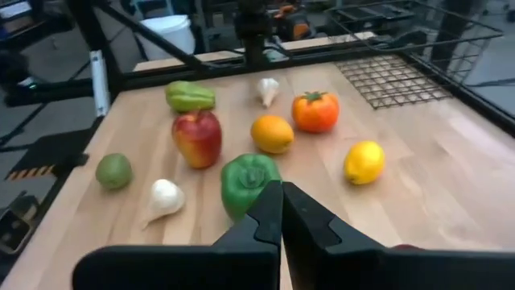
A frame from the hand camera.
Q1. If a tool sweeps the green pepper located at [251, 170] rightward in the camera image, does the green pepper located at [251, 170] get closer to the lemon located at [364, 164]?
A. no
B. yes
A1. B. yes

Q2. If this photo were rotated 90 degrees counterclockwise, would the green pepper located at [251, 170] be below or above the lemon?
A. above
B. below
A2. B. below

